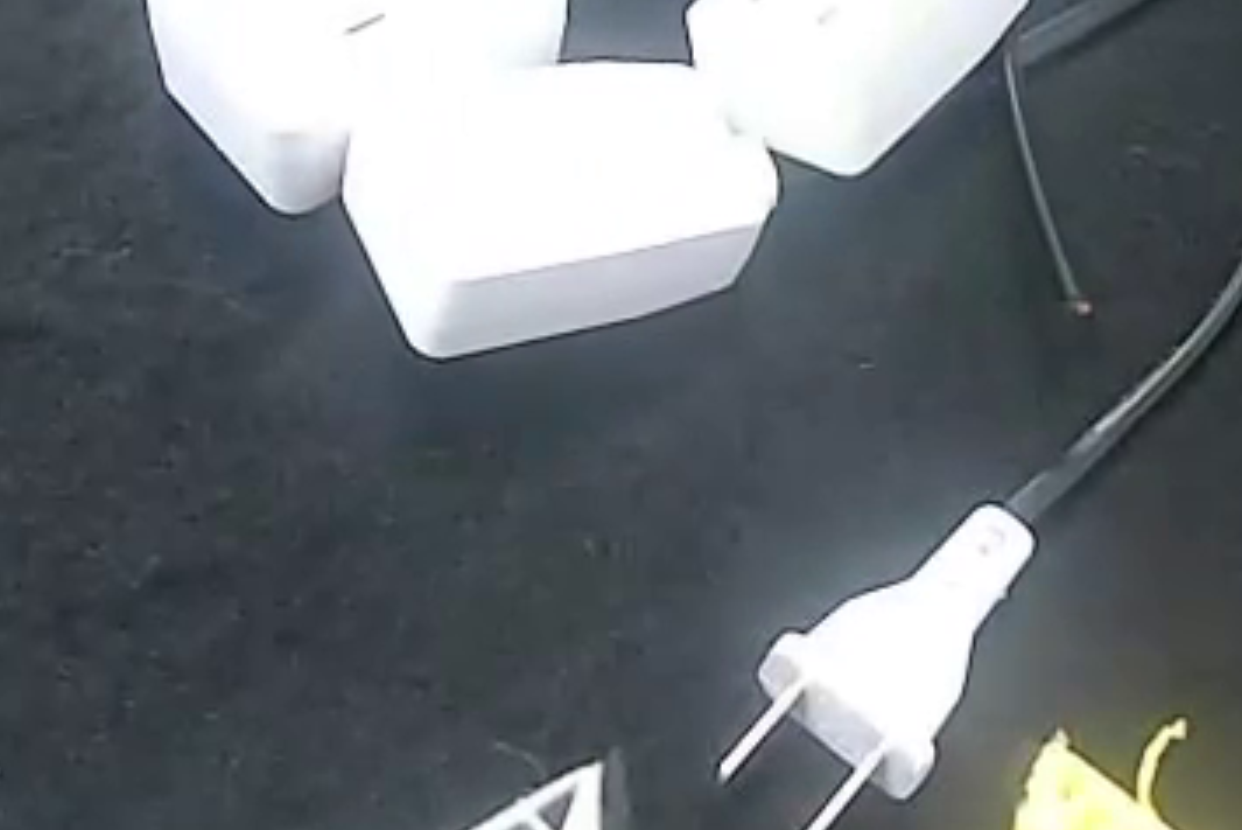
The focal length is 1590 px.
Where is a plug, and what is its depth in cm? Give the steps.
Location: (869, 684)
Edge pixels: (811, 634), (956, 702)
Apparent size = sqrt((956 - 811)^2 + (702 - 634)^2) = 160 px
Physical size: about 2.0 cm
Distance = focal length * physical size / apparent size = 1590 * 2.0 / 160 = 19.9 cm
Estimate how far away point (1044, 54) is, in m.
0.257
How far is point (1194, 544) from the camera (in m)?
0.224
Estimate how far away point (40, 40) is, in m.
0.222
